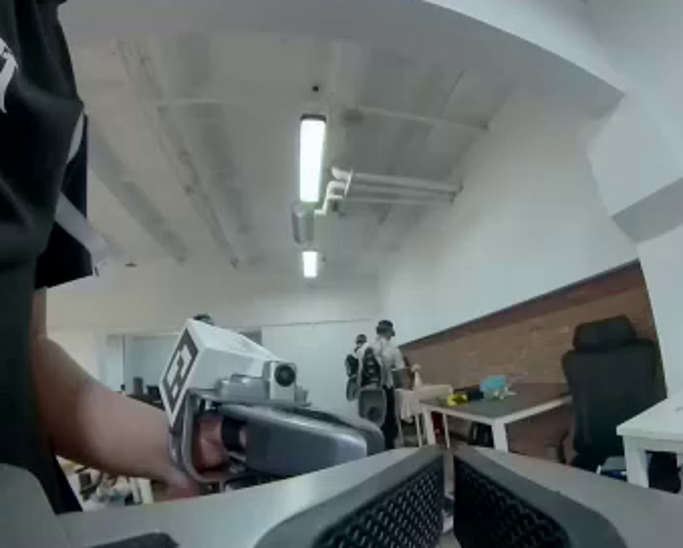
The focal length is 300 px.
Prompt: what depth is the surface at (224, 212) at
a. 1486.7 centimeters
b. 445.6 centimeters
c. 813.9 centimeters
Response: b

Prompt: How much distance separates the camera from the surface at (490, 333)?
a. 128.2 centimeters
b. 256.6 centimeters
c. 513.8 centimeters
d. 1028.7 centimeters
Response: b

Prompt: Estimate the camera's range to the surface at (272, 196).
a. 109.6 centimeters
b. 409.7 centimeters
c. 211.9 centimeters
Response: b

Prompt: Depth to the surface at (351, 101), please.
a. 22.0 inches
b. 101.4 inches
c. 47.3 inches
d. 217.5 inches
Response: b

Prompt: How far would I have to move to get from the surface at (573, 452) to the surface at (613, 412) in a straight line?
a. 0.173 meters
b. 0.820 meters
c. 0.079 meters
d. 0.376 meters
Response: d

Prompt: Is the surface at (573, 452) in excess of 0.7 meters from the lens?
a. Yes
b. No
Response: a

